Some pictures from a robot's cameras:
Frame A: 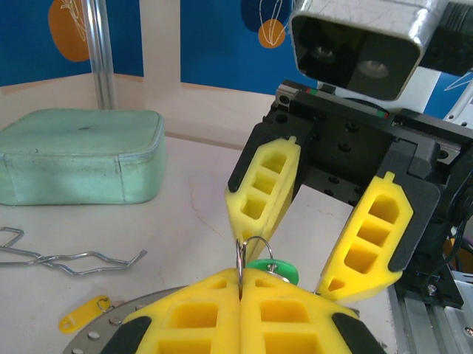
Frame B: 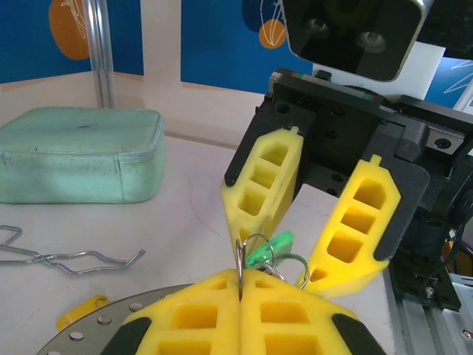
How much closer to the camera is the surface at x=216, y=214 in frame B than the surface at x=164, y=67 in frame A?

30.2 cm

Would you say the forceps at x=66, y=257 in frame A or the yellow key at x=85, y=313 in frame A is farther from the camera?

the forceps

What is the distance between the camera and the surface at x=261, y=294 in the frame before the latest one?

7.3 cm

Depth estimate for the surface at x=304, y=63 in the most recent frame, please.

65.5 cm

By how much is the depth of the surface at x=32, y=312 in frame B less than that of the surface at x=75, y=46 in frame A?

44.1 cm

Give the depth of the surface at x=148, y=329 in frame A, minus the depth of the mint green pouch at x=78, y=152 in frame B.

-36.7 cm

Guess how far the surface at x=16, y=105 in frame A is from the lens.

61.9 cm

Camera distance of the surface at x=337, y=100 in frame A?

14.9 cm

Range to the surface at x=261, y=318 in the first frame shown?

6.5 cm

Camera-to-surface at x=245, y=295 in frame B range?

7.3 cm

